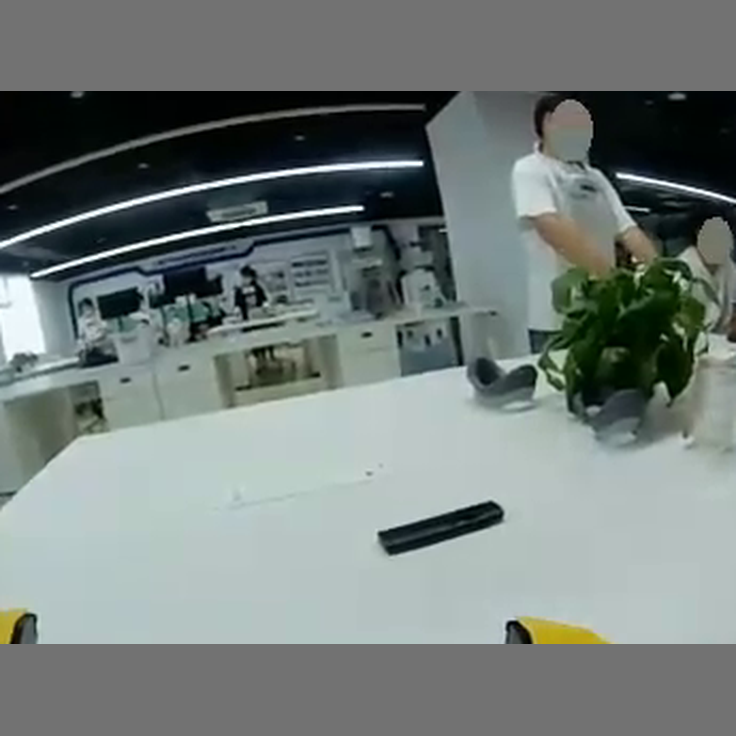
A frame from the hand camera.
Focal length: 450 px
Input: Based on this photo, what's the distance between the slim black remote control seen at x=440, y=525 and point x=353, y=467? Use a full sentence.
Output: The slim black remote control seen at x=440, y=525 and point x=353, y=467 sit about 0.8 feet from each other.
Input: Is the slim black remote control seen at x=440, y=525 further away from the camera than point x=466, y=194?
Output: no
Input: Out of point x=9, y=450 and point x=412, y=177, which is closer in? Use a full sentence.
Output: Of point x=9, y=450 and point x=412, y=177, the one in front from the camera's view is point x=9, y=450.
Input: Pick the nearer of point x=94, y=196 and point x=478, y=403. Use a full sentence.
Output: Between point x=94, y=196 and point x=478, y=403, the one closer to the camera is point x=478, y=403.
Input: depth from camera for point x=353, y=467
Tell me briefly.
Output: The z-distance from the camera to point x=353, y=467 is 2.3 feet.
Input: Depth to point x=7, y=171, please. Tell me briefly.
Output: The range from the camera to point x=7, y=171 is 8.2 feet.
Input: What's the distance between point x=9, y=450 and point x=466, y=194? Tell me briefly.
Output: distance from point x=9, y=450 to point x=466, y=194 is roughly 11.9 feet
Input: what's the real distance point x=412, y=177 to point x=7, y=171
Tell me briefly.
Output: Point x=412, y=177 and point x=7, y=171 are 14.3 feet apart.
